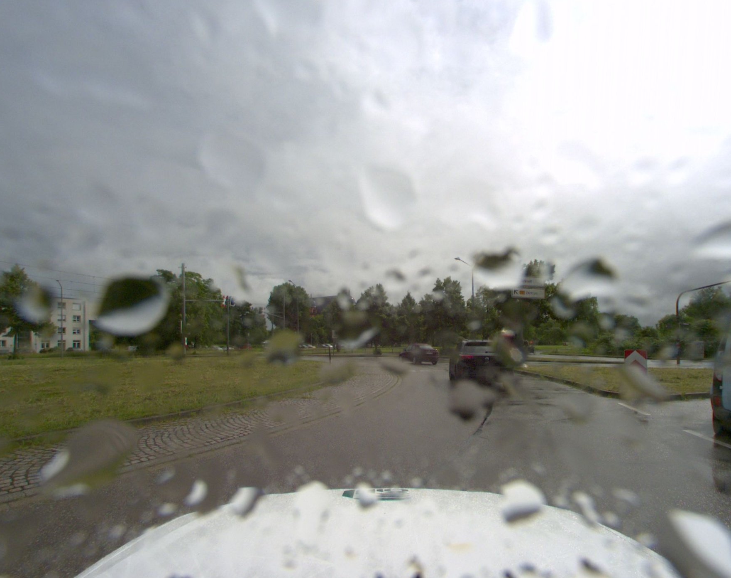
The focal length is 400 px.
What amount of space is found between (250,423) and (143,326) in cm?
7221

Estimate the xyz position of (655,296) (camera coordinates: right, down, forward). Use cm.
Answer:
(754, 21, 1042)

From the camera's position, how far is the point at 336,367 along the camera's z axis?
17.9m

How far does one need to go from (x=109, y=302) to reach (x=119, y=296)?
2310 mm

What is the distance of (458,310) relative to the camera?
45297 mm

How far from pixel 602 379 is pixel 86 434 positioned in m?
13.9

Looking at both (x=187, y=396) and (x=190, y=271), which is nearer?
(x=187, y=396)

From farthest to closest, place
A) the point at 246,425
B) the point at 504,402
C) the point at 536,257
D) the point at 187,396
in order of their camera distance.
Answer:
the point at 536,257, the point at 504,402, the point at 187,396, the point at 246,425

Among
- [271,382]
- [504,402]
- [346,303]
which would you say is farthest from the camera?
[346,303]

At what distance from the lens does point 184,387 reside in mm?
10235

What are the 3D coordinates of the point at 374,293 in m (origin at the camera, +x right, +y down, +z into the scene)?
(1.19, 0.78, 53.09)

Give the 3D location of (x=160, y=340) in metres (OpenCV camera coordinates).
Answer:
(-38.15, 9.65, 74.68)

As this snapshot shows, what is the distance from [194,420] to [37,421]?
2202 millimetres

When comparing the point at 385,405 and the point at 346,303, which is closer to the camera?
the point at 385,405

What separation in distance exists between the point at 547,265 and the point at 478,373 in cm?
3077

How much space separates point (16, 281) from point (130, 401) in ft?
199

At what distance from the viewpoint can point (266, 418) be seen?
700 centimetres

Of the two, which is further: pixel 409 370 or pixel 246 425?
pixel 409 370

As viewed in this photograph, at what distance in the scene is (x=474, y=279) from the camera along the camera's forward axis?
858 inches

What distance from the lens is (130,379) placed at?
12.3 meters

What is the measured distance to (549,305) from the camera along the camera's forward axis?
35.9 m

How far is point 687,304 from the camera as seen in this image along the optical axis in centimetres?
1012

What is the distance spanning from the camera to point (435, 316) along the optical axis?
154 ft
